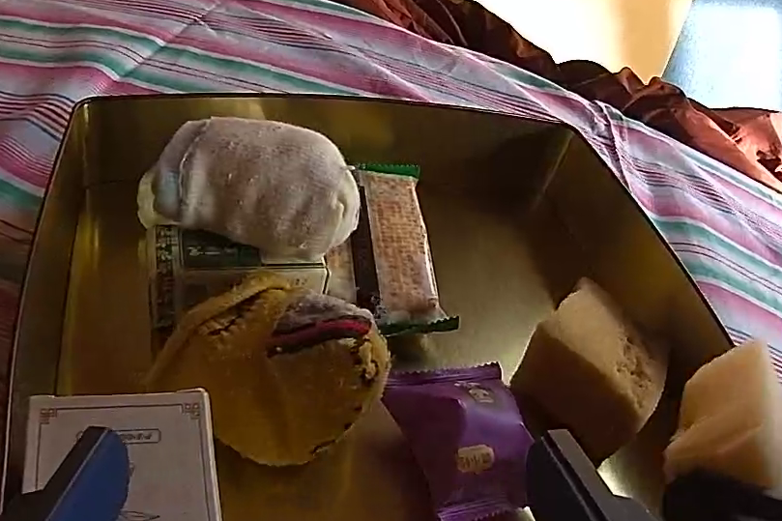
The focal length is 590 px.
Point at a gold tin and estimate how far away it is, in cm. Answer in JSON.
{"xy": [57, 271], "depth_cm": 22.3}
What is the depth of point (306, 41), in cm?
44.3
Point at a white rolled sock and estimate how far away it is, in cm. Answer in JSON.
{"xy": [251, 184], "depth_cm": 21.1}
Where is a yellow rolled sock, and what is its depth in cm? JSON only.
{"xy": [291, 367], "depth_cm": 17.7}
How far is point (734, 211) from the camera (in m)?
0.419
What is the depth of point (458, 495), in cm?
17.6
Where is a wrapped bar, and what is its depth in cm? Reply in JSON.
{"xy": [396, 252], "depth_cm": 26.5}
